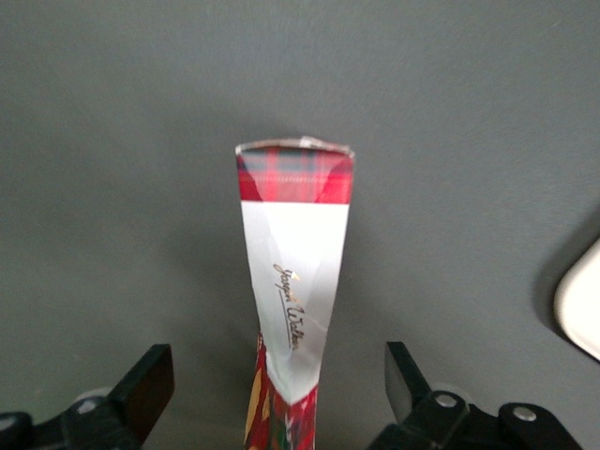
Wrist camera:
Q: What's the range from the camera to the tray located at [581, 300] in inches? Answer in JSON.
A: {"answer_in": 9.0}
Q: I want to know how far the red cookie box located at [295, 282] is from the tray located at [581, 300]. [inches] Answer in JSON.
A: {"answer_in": 8.2}
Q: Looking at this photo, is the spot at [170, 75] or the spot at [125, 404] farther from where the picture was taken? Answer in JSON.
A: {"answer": "spot at [170, 75]"}
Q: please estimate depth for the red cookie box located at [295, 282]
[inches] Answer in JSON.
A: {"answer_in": 4.8}
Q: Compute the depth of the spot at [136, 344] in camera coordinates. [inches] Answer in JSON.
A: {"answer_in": 10.1}
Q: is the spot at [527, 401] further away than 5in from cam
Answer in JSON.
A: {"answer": true}
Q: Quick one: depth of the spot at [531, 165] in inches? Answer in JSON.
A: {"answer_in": 8.5}
